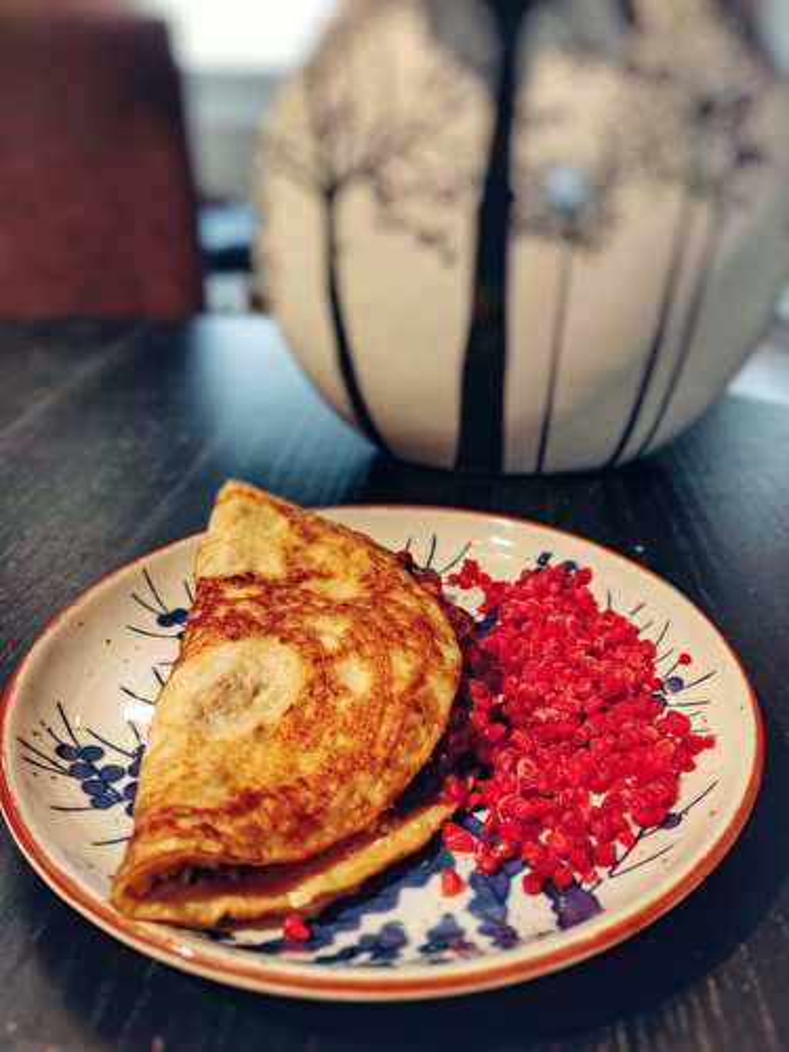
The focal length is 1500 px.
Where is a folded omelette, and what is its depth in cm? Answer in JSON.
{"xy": [289, 722], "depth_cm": 51.1}
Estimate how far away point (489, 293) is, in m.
0.593
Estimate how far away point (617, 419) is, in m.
0.670
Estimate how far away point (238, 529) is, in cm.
61.1
